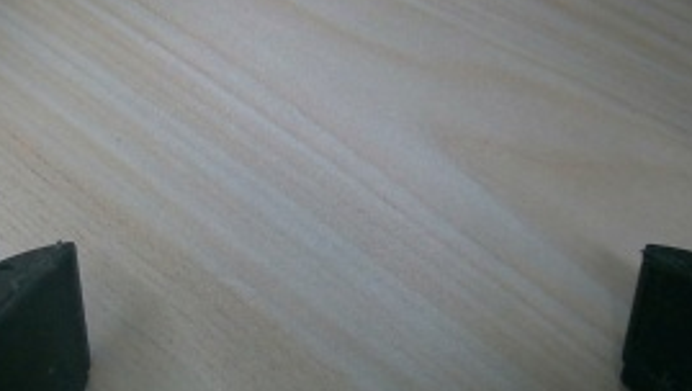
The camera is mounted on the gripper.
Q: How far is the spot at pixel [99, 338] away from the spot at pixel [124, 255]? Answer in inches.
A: Around 0.6 inches, point to point.
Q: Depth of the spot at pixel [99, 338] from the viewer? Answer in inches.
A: Roughly 3.7 inches.
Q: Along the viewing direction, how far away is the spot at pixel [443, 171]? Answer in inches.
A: Looks like 4.6 inches.
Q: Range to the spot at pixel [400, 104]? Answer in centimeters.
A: 12.4 centimeters or so.
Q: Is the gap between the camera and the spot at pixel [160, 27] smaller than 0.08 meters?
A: no
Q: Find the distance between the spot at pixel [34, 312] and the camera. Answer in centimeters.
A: Looks like 6.6 centimeters.
